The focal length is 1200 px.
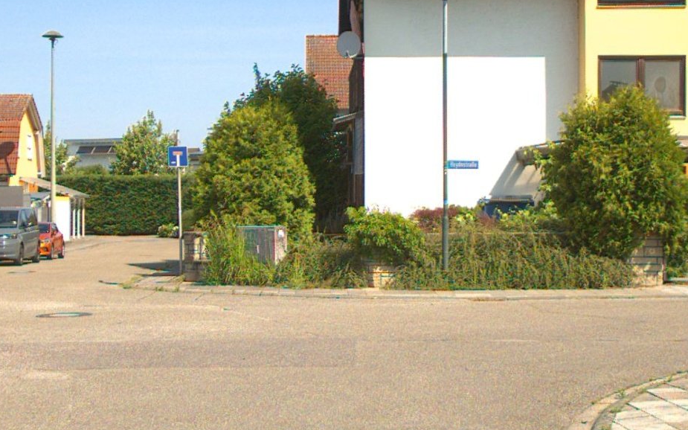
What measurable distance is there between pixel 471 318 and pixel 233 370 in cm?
572

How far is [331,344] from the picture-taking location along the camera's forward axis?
42.8ft

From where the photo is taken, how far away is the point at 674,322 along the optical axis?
1546cm

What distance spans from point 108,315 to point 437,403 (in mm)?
8486

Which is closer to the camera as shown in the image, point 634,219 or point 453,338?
point 453,338

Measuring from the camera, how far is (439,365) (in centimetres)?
1140

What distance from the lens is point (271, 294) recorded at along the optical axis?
69.0ft

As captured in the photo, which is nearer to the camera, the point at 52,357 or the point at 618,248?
the point at 52,357

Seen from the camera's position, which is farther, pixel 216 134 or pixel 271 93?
pixel 271 93

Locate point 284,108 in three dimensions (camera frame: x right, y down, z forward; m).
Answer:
(-1.47, -2.51, 29.74)

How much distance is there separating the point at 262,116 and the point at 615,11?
28.5 ft

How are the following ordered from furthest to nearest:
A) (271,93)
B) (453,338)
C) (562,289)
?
1. (271,93)
2. (562,289)
3. (453,338)

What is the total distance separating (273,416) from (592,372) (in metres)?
3.54

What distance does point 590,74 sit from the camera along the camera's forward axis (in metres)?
28.3

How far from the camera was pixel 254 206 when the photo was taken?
94.3 feet

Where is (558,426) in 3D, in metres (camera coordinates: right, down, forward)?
(1.53, 1.44, 8.67)

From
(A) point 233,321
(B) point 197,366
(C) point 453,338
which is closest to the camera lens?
(B) point 197,366

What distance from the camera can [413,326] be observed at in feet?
49.6

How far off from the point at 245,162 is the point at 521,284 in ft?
31.2

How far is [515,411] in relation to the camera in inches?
360

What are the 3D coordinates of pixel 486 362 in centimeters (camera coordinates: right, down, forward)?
(137, 135, 1162)

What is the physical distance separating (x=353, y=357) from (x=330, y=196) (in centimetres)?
2230

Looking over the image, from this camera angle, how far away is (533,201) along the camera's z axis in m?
28.4
